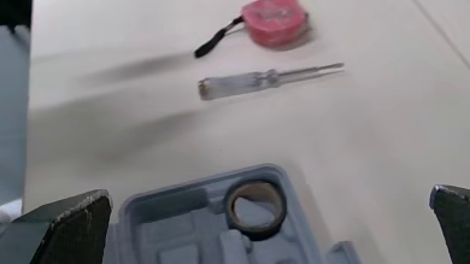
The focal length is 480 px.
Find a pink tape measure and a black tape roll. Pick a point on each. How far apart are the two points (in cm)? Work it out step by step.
Pink tape measure: pixel (275, 21), depth ~ 45.2 cm
Black tape roll: pixel (259, 189), depth ~ 33.9 cm
Gap in the image plane ~ 15.6 cm
Depth gap = 45.2 - 33.9 = 11.3 cm
Total distance = sqrt(gap in the image plane**2 + depth gap**2) = sqrt(15.6**2 + 11.3**2) = 19.3 cm
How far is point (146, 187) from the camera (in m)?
0.36
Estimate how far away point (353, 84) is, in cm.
41.7
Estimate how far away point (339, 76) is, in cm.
42.4
